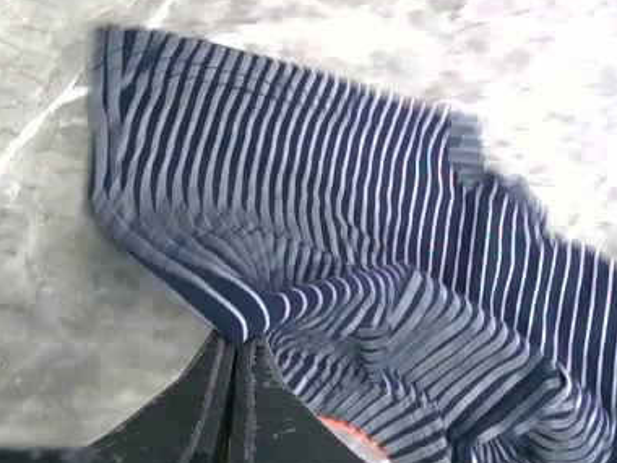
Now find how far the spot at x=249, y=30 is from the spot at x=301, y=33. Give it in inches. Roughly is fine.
Roughly 1 inch.
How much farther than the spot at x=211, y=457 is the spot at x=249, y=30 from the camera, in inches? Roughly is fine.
Roughly 7 inches.
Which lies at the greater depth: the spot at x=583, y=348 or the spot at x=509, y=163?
The spot at x=509, y=163.
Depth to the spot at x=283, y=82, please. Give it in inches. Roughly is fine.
Roughly 11 inches.
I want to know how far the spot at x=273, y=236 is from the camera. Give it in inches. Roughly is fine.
Roughly 10 inches.
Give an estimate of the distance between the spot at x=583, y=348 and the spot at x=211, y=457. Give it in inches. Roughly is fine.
Roughly 9 inches.
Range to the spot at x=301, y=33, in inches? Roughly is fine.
Roughly 11 inches.
